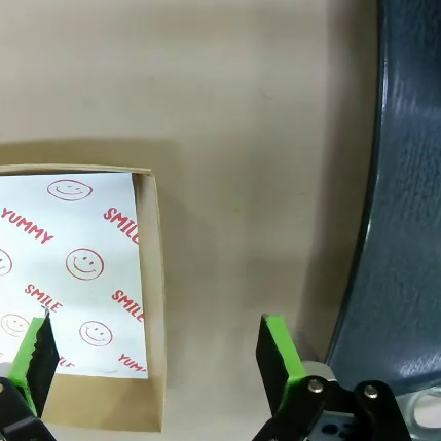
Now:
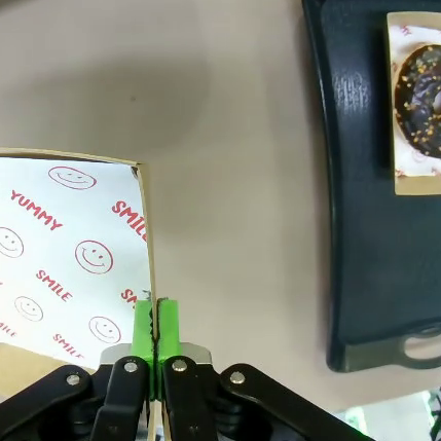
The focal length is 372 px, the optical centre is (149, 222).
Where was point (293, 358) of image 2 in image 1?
[236, 419]
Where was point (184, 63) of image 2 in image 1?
out of view
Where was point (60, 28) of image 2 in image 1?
out of view
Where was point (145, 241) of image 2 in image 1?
moved
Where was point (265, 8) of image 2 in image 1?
out of view
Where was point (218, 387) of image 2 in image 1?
on the gripper
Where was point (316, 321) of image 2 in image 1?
hidden
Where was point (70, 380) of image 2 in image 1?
on the gripper
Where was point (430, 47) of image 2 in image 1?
out of view
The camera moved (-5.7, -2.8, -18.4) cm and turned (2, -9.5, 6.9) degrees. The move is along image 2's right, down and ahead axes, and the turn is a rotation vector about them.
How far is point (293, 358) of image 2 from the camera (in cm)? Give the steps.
In image 1: (236, 419)
Lens distortion: too large to triangulate
Depth ≈ 38.1 cm
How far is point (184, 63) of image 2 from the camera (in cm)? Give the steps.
In image 1: out of view, so can't triangulate
Depth ≈ 28.1 cm
